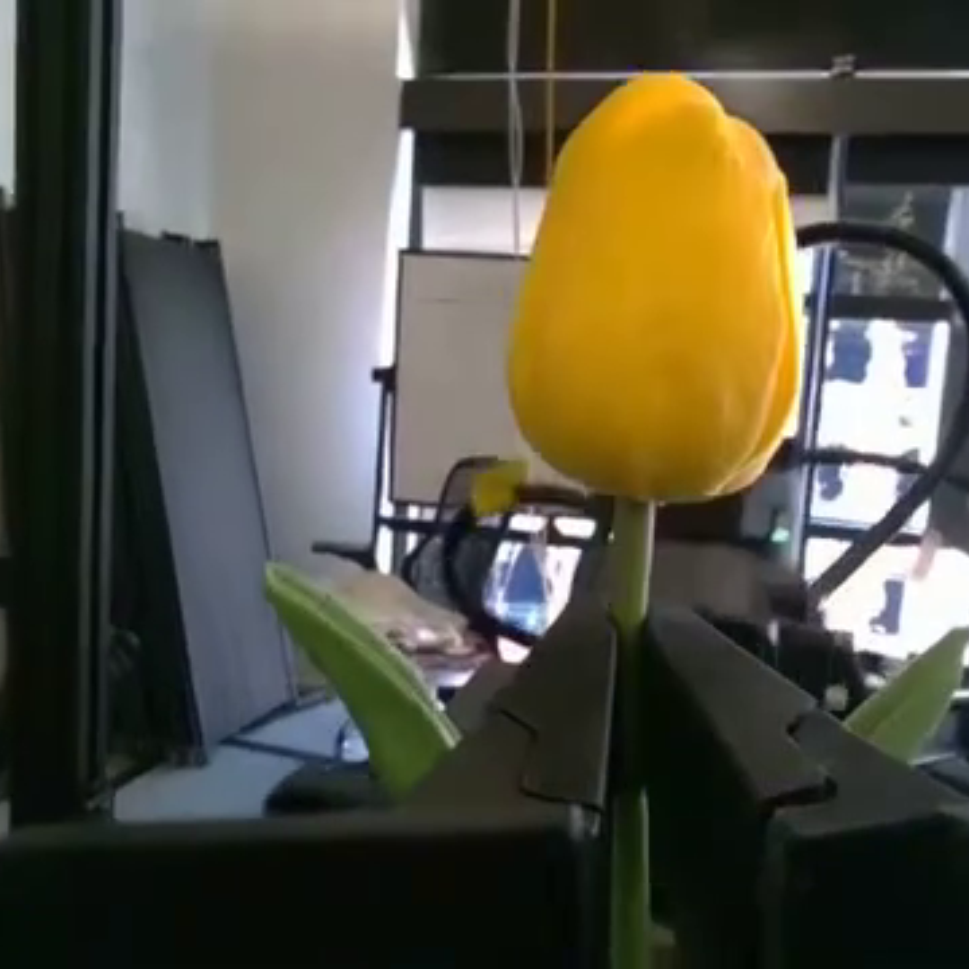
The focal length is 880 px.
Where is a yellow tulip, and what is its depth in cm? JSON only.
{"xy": [655, 294], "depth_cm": 9.0}
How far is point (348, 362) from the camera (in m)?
3.310
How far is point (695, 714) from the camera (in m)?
0.076
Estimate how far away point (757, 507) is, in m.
0.271
